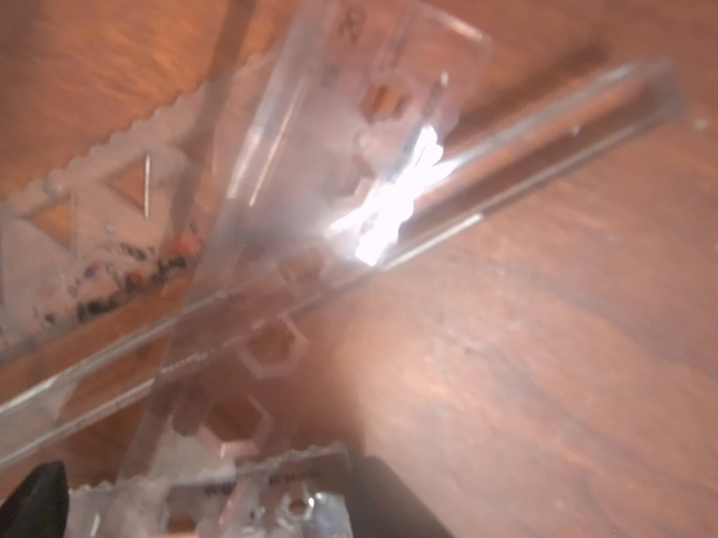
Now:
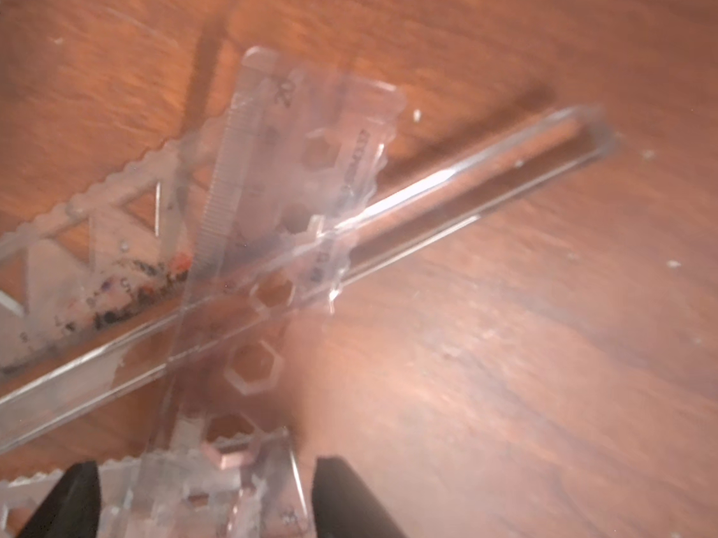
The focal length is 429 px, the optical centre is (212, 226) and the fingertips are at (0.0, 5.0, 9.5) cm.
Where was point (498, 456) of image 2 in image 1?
[522, 459]
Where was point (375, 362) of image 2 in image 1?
[390, 357]
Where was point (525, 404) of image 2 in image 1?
[553, 402]
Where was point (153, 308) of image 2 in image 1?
[144, 298]
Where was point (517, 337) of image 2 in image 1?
[546, 329]
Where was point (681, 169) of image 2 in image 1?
out of view
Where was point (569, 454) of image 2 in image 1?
[600, 457]
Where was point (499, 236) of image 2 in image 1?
[532, 217]
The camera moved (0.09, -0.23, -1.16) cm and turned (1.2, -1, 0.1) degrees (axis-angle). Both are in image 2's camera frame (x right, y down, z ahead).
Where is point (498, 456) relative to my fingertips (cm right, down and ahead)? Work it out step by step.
In image 1: (522, 459)
Lens distortion: small
With the camera's turn undone = (522, 459) rotated by (-1.2, 1, -0.1) degrees = (538, 473)
Disparity in x = 538 − 498 = 40 px
Pixels from centre = 538 − 212 = 326 px
Depth = (focal length × move right − pixels from centre × move ahead) / disparity = (429 × 0.09 − 326 × (-1.16)) / 40 = (38.61 − (-378.16)) / 40 = 416.77 / 40 = 10.4 cm
Right of the camera ≈ 7.0 cm
Down from the camera ≈ 5.2 cm
From the fingertips = (right, down, depth) − fingertips = (7.0, 5.2, 10.4) − (0.0, 5.0, 9.5) = (7.0, 0.2, 0.9) cm
Between the fingers? no
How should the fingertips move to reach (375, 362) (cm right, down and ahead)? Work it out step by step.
In image 1: (390, 357)
Lens distortion: small
With the camera's turn undone = (390, 357) rotated by (-1.2, 1, -0.1) degrees = (400, 368)
Disparity in x = 400 − 375 = 25 px
Pixels from centre = 400 − 212 = 188 px
Depth = (focal length × move right − pixels from centre × move ahead) / disparity = (429 × 0.09 − 188 × (-1.16)) / 25 = (38.61 − (-218.08)) / 25 = 256.69 / 25 = 10.3 cm
Right of the camera ≈ 3.9 cm
Down from the camera ≈ 3.1 cm
From the fingertips = (right, down, depth) − fingertips = (3.9, 3.1, 10.3) − (0.0, 5.0, 9.5) = (3.9, -1.9, 0.8) cm
Between the fingers? no
